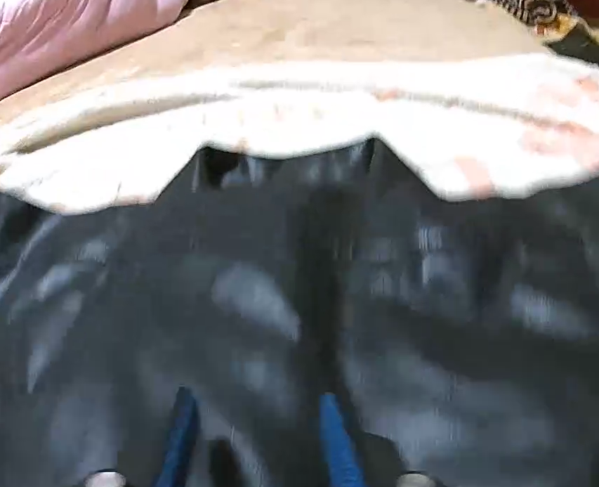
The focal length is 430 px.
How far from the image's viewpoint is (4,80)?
0.745 metres

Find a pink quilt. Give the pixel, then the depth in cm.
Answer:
[17,22], 68.7 cm

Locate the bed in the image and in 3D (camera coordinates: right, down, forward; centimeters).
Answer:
(333, 29), at (7.1, -41.4, 76.2)

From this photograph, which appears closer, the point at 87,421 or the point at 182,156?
the point at 87,421

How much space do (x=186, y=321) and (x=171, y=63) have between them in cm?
62.6

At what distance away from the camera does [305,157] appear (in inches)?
12.82

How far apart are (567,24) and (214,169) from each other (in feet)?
4.661

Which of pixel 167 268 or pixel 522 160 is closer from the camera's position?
pixel 167 268

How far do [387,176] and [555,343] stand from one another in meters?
0.145

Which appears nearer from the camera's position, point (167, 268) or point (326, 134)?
point (167, 268)

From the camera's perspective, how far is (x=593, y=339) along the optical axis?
14.2 centimetres

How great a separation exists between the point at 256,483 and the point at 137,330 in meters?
0.089

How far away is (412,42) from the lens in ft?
2.170

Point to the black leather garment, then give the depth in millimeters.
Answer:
[404, 310], 179 millimeters

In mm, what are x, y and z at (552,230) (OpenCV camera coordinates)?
(132, -11, 198)

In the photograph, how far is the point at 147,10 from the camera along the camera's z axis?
0.936 metres

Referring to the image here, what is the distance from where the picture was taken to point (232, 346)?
0.169 metres

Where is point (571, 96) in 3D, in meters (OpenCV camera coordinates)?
(0.352, -0.198, 0.454)

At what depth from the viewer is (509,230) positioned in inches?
7.82

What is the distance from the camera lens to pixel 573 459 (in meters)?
0.106
